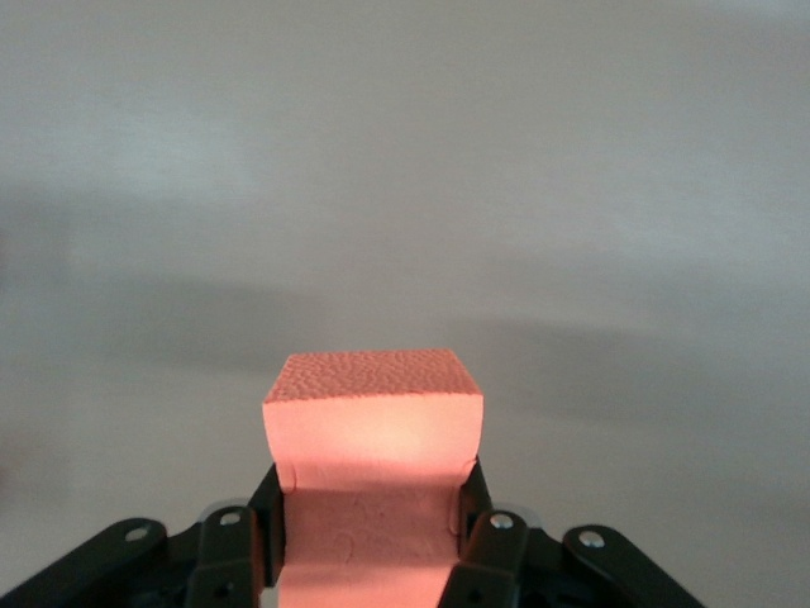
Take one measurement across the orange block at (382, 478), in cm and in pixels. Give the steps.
Physical size ≈ 5.1 cm
Edge pixels: (280, 478), (465, 478)
Apparent size = 465 - 280 = 185 px
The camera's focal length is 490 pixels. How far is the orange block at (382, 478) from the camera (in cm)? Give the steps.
Distance from the camera = focal length * physical size / apparent size = 490 * 5.1 / 185 = 13.5 cm
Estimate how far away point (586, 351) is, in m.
0.38
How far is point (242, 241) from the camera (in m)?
0.37
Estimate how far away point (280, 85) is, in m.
0.35
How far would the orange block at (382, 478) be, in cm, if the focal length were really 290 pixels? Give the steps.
Distance from the camera = focal length * physical size / apparent size = 290 * 5.1 / 185 = 8.0 cm
